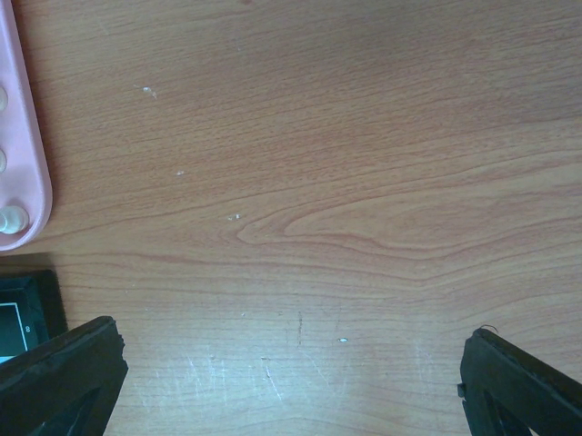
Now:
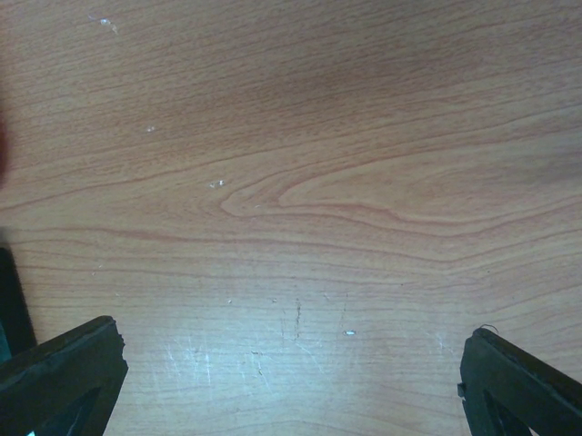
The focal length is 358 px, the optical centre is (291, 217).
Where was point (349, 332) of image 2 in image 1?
[342, 340]
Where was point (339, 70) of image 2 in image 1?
[332, 130]
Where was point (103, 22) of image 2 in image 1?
[145, 89]
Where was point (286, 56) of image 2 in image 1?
[291, 118]
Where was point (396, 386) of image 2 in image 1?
[382, 385]
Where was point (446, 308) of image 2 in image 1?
[420, 318]
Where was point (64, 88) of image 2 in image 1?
[110, 139]
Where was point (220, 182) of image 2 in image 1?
[237, 215]
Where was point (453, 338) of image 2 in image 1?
[427, 343]
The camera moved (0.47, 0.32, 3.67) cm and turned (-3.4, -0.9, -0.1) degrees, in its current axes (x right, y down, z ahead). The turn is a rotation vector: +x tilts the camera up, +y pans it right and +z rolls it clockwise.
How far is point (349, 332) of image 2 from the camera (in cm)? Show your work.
Match in image 1: (342, 340)
Lens distortion: small
Corrected for the turn = (342, 340) rotated by (3.4, 0.9, 0.1) degrees = (347, 317)
Parallax in y = 317 − 332 = -15 px
Pixels from centre = 317 − 217 = 100 px
Depth = (focal length × move down − pixels from centre × move ahead) ÷ parallax = (358 × 0.32 − 100 × 3.67) ÷ (-15) = (114.56 − 367) ÷ (-15) = -252.44 ÷ (-15) = 16.8 cm
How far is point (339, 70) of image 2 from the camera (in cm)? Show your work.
Match in image 1: (332, 130)
Lens distortion: small
Corrected for the turn = (332, 130) rotated by (3.4, 0.9, 0.1) degrees = (339, 107)
Parallax in y = 107 − 70 = 37 px
Pixels from centre = 107 − 217 = -110 px
Depth = (focal length × move down − pixels from centre × move ahead) ÷ parallax = (358 × 0.32 − (-110) × 3.67) ÷ 37 = (114.56 − (-403.7)) ÷ 37 = 518.26 ÷ 37 = 14.0 cm
